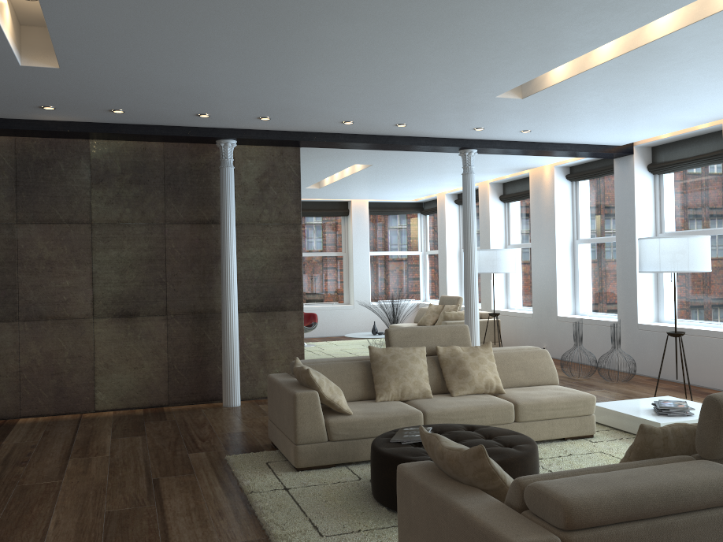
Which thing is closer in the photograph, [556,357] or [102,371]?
[102,371]

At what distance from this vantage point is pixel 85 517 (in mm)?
4198

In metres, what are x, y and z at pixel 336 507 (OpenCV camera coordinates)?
(-0.15, 1.43, 4.23)

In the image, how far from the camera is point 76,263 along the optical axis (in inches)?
290

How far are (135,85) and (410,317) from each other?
10961 millimetres

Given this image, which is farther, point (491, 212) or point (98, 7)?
point (491, 212)

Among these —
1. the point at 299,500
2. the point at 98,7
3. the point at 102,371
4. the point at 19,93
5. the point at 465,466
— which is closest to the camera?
the point at 465,466

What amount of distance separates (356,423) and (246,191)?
370cm

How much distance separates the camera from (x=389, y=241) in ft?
53.0

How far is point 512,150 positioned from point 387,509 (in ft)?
18.3

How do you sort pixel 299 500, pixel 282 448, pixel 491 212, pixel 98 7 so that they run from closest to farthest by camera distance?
pixel 98 7
pixel 299 500
pixel 282 448
pixel 491 212

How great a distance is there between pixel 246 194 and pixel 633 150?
5076 millimetres

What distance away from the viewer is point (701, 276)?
8559 mm

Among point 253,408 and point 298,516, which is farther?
point 253,408

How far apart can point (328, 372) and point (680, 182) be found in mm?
5724

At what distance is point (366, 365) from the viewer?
5.83m

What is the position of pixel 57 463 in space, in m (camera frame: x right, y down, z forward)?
(-2.36, 1.49, 5.43)

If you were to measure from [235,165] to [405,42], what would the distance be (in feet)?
11.9

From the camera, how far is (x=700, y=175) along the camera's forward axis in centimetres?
858

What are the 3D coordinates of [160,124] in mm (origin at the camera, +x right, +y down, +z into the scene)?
(-2070, -1511, 7169)

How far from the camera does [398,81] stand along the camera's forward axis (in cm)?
574

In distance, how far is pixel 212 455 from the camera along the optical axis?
18.3 ft

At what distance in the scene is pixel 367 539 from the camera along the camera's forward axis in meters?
3.72
